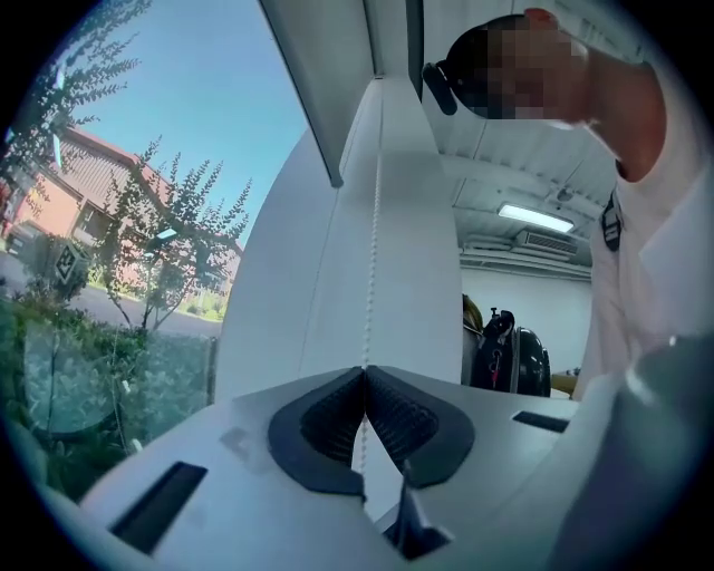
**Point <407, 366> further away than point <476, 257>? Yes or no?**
no

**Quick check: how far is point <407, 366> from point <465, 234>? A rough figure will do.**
approximately 289 centimeters

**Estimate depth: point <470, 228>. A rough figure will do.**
approximately 222 centimeters

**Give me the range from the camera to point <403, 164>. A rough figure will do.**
approximately 29 centimeters

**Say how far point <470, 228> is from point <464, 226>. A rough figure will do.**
approximately 10 centimeters

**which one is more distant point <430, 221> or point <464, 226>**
point <464, 226>

